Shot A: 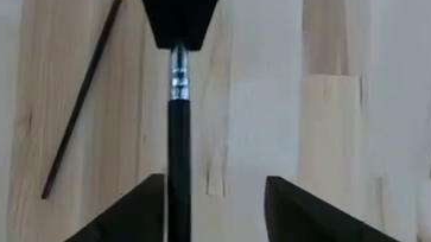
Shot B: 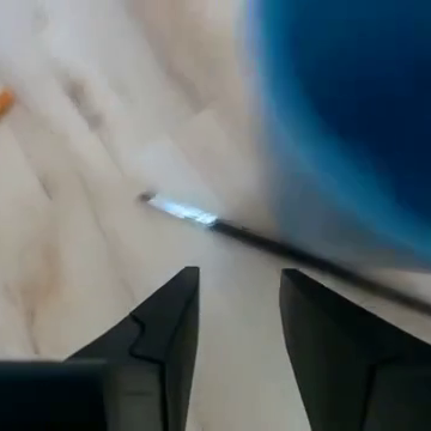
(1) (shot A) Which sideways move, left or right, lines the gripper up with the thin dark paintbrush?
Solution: left
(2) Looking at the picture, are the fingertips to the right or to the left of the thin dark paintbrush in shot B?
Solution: left
